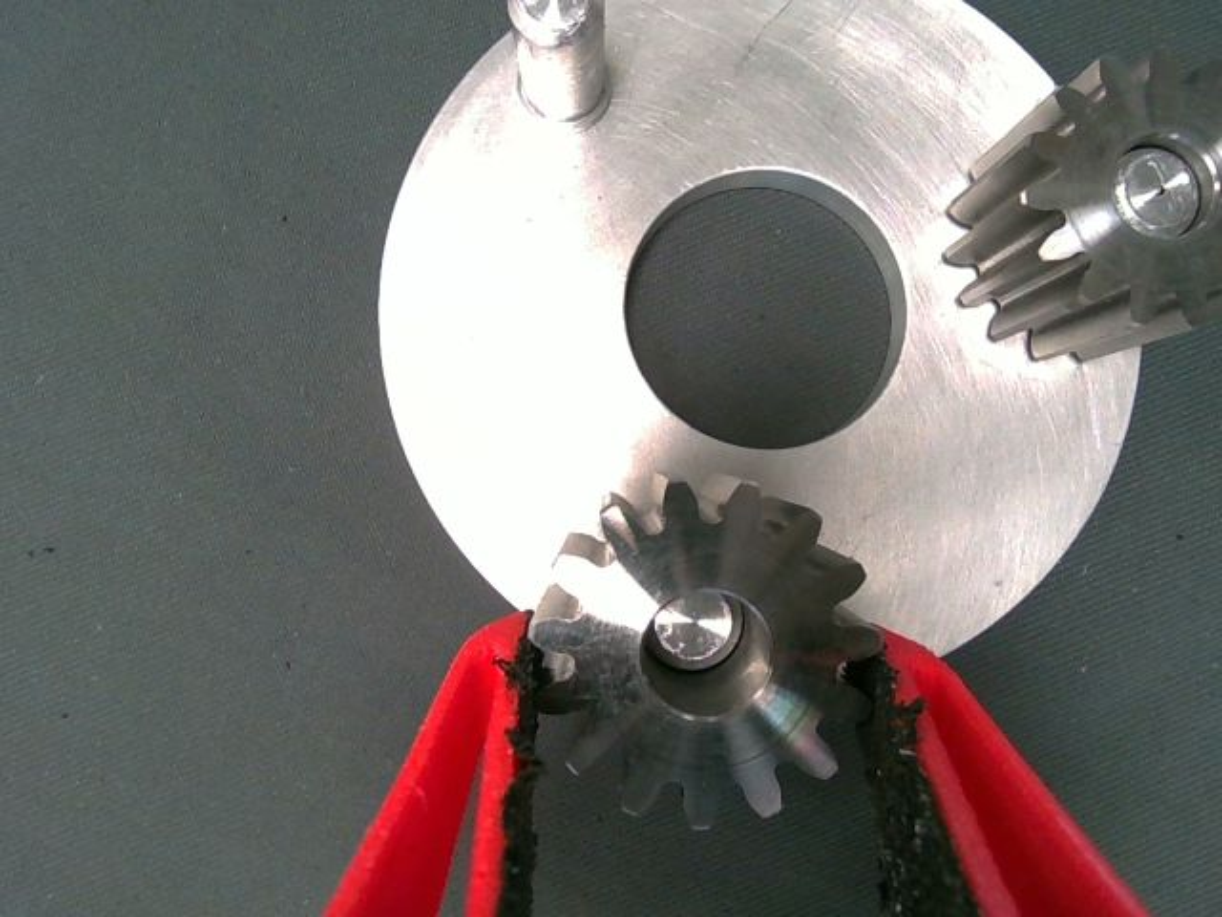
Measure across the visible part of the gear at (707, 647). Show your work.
True size: about 4.0 cm
Opposite edges: (666, 485), (748, 804)
Size in the image = sqrt((748 - 666)^2 + (804 - 485)^2) = 329 px
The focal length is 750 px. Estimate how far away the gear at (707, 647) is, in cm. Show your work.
Depth = focal length * true size / size in the image = 750 * 4.0 / 329 = 9.1 cm
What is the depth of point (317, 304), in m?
0.134
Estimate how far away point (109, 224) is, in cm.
13.3
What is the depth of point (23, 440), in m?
0.131
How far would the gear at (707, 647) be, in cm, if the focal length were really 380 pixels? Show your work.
Depth = focal length * true size / size in the image = 380 * 4.0 / 329 = 4.6 cm
